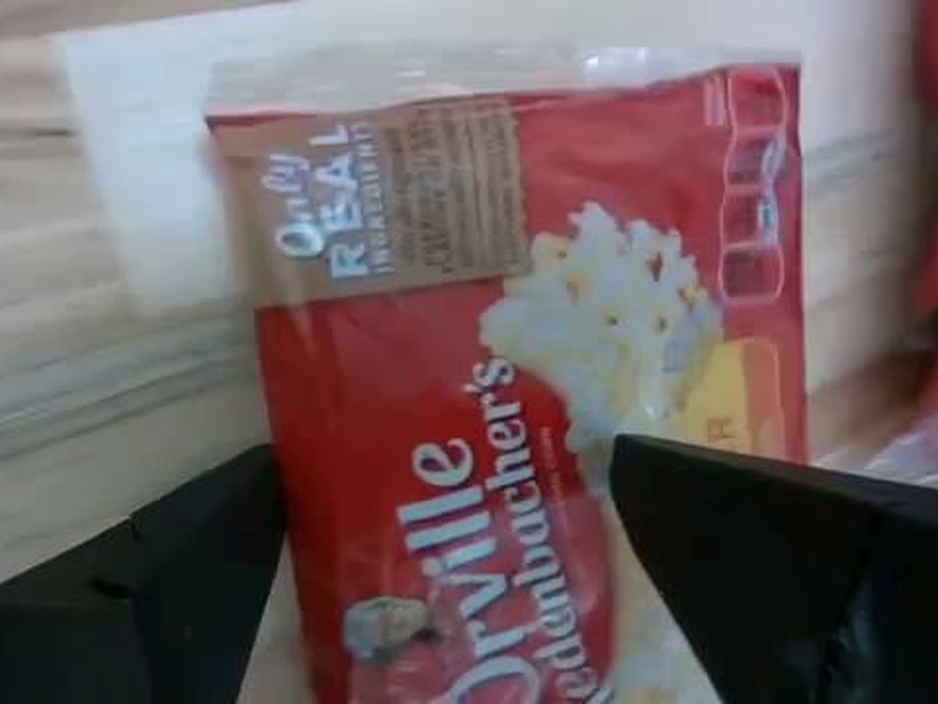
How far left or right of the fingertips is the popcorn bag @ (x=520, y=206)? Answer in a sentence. Relative to the jaws, the side-to-side position of the popcorn bag @ (x=520, y=206) is 1.0cm right.
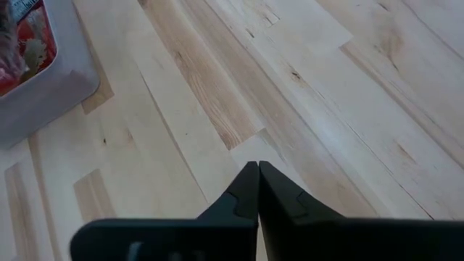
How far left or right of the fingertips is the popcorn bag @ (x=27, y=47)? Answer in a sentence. Relative to the jaws, the side-to-side position of the popcorn bag @ (x=27, y=47) is 25.0cm left.
